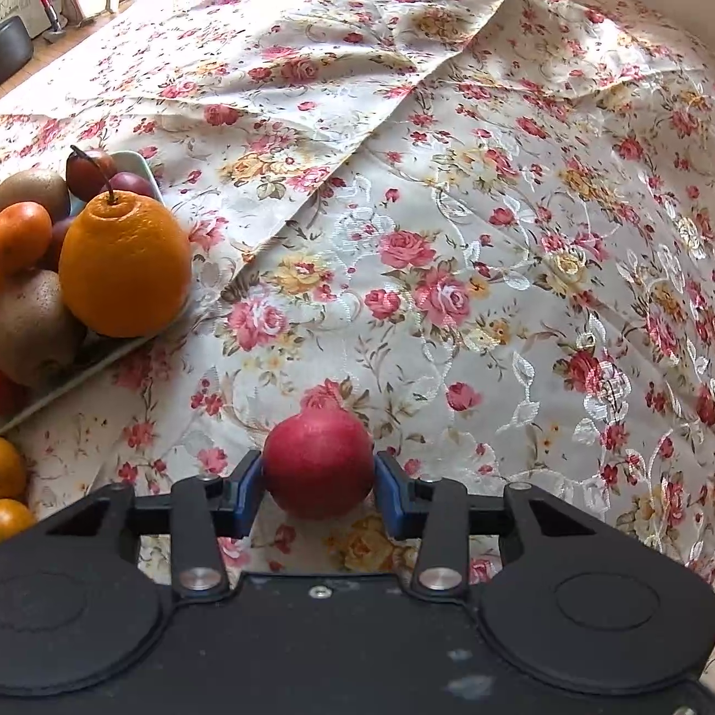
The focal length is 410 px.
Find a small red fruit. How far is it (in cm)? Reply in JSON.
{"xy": [318, 468], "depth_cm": 11.7}
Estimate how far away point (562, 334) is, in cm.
17.6
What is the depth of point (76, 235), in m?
0.15
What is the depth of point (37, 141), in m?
0.27
